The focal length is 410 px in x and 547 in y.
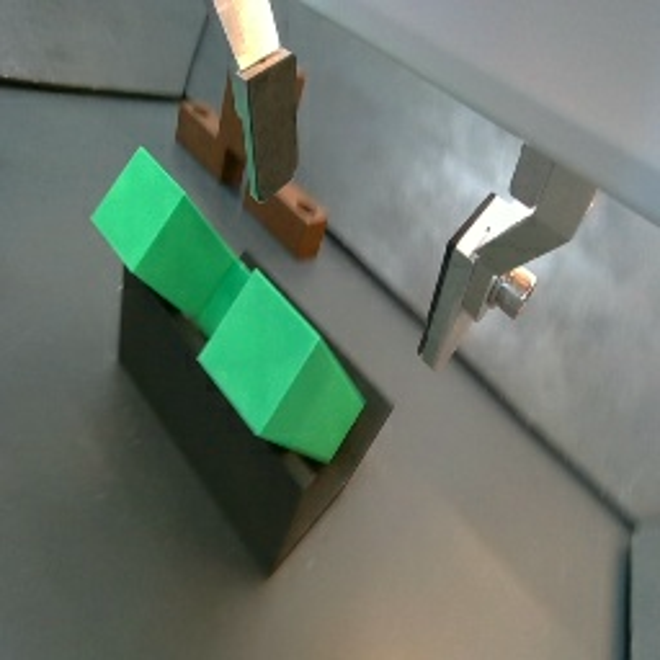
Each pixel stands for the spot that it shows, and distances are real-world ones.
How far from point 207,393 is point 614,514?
302 mm

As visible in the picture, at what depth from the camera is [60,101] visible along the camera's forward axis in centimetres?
37.4

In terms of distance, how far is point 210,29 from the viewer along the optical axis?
500 mm

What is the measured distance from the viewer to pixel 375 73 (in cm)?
43.4

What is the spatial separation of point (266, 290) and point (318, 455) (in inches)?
3.08

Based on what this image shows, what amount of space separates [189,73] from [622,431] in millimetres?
525

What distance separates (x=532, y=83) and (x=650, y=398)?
33.3cm

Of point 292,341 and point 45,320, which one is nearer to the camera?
point 292,341

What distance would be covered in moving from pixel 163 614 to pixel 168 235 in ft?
0.350

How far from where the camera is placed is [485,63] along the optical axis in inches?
2.49

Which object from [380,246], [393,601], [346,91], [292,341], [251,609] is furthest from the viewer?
[346,91]

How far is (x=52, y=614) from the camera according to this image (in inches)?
5.39

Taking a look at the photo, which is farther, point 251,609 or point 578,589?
point 578,589

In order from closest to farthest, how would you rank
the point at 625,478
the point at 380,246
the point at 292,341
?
the point at 292,341 < the point at 625,478 < the point at 380,246

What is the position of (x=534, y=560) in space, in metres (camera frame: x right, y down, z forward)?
(0.125, 0.101, 0.235)

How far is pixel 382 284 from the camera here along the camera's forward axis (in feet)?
1.238

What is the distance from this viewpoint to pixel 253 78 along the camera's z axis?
13.4cm

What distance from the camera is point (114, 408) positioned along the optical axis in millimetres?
195

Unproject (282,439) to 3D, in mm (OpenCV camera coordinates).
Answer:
(-14, 28, 141)

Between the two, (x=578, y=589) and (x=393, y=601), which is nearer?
(x=393, y=601)

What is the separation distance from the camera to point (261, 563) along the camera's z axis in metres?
0.173

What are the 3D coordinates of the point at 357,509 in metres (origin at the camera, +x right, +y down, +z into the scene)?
(0.018, 0.069, 0.212)

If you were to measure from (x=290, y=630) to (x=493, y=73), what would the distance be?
16.2 cm
